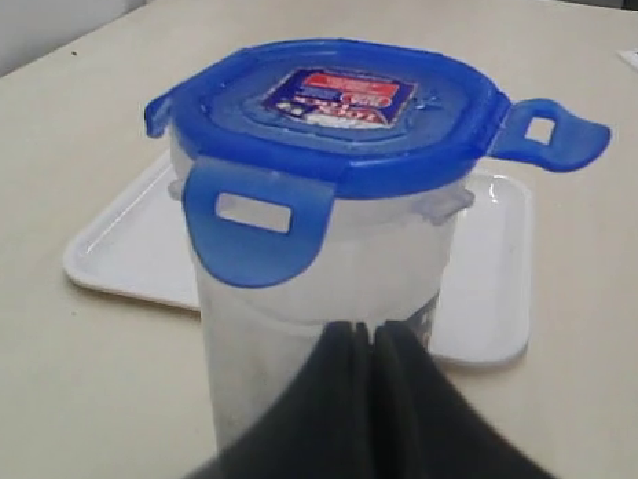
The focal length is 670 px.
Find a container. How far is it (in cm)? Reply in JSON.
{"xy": [326, 154], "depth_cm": 15.0}
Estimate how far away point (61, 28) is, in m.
0.679
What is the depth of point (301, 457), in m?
0.074
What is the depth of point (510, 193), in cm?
47.1
